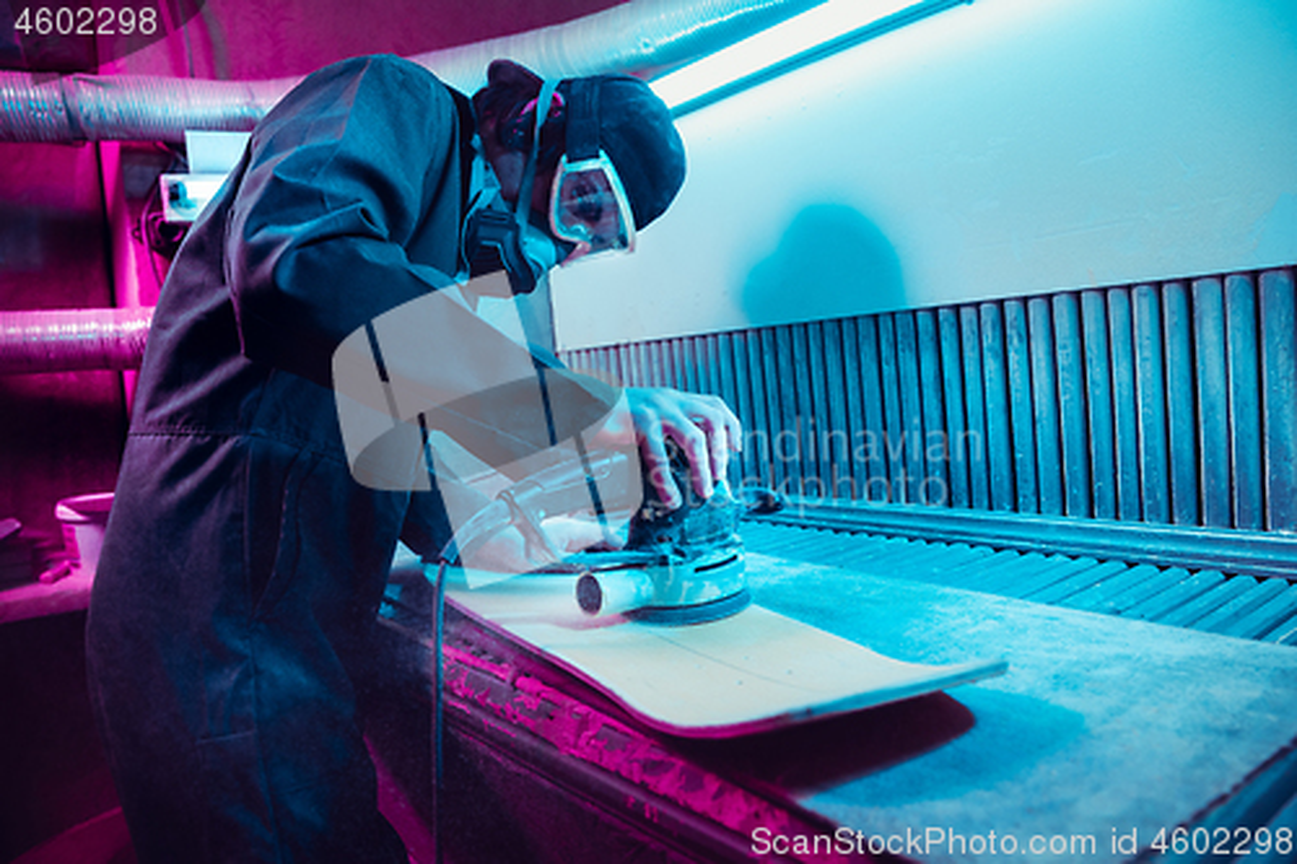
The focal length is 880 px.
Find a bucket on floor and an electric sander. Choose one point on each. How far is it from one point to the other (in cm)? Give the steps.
Bucket on floor: pixel (84, 528), depth ≈ 186.2 cm
Electric sander: pixel (654, 546), depth ≈ 97.6 cm
Offset across the image ≈ 120.9 cm
Depth offset = 186.2 - 97.6 = 88.6 cm
Distance = √(offset across the image² + depth offset²) = √(120.9² + 88.6²) = 149.9 cm
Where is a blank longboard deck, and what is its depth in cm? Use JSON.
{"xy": [706, 662], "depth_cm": 85.3}
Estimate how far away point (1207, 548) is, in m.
1.129
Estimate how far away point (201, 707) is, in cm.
86.2
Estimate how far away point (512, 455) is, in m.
0.852
